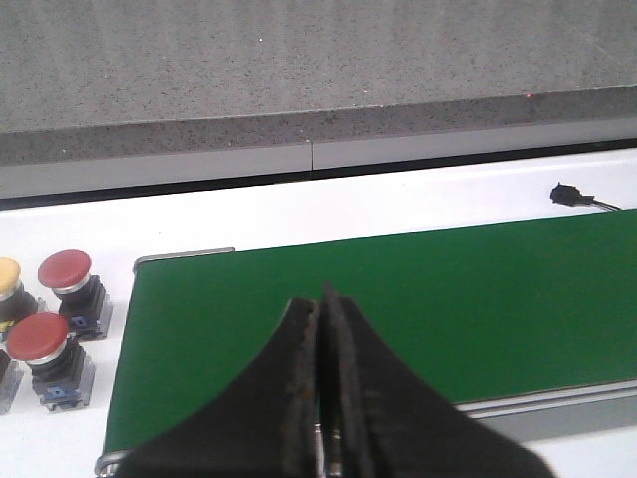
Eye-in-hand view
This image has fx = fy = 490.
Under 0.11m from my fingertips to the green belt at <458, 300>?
no

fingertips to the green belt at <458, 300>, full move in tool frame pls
0.106m right / 0.111m down / 0.219m forward

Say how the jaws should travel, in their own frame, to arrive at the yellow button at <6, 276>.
0.233m left / 0.100m down / 0.242m forward

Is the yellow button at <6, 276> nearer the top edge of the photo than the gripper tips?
yes

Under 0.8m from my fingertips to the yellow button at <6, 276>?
yes

